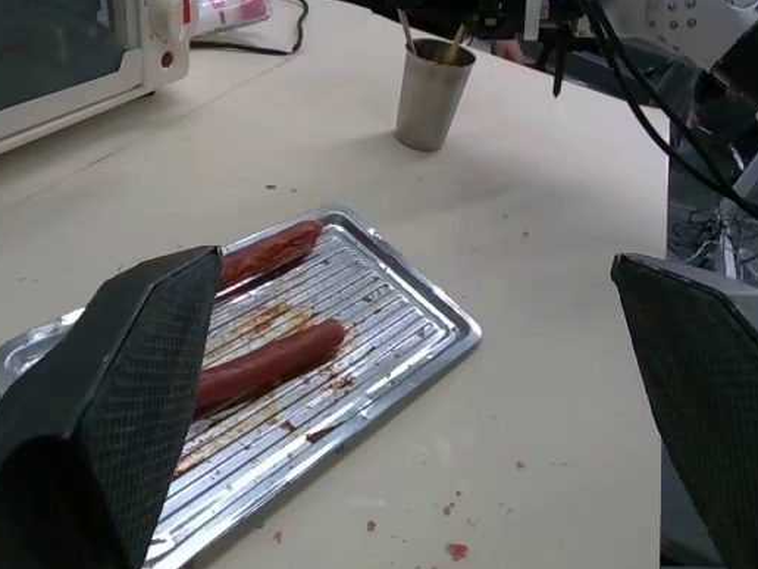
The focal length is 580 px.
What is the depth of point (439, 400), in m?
0.305
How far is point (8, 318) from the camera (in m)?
0.298
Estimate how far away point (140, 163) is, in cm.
42.7
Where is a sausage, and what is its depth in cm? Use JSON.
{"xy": [282, 358], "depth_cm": 28.9}
